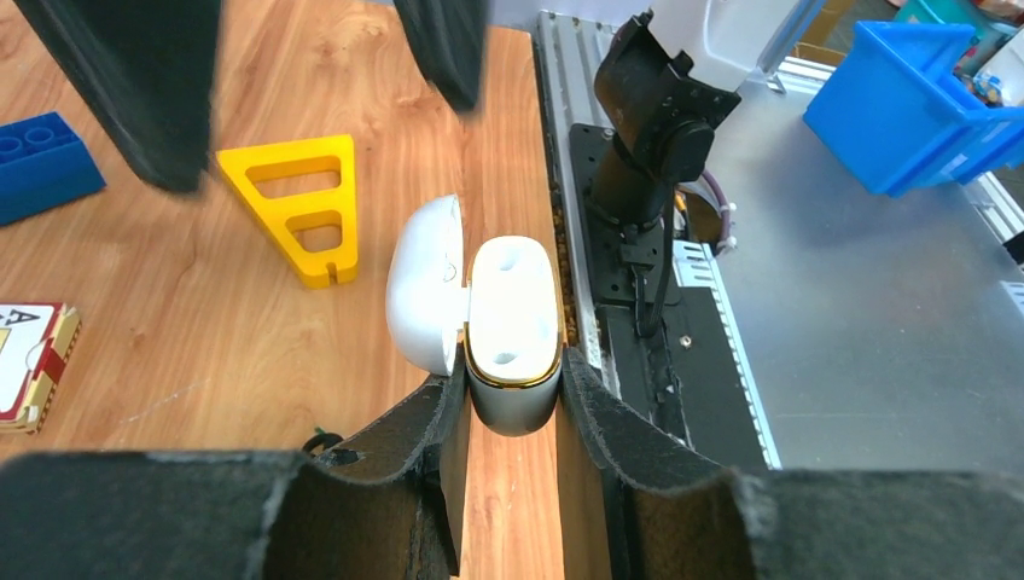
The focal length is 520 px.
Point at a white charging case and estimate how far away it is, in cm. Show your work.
Pixel: (502, 311)
Edges: (392, 267), (559, 360)
Apparent size = √((559 - 392)² + (360 - 267)²) = 191 px
Real size ≈ 4.2 cm
Distance = focal length × real size / apparent size = 520 × 4.2 / 191 = 11.4 cm
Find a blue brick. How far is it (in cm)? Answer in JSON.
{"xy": [51, 175], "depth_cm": 31.2}
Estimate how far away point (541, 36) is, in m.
0.597
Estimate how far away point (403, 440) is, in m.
0.082
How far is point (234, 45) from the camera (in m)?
0.456
